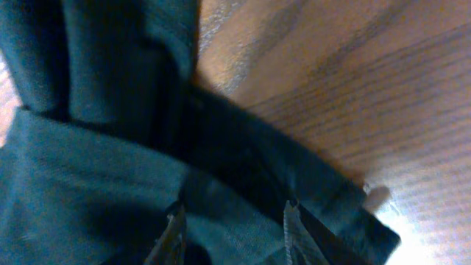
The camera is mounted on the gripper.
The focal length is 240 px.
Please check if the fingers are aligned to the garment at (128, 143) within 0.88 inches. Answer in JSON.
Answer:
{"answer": false}
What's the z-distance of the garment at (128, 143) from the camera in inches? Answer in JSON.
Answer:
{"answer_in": 4.5}
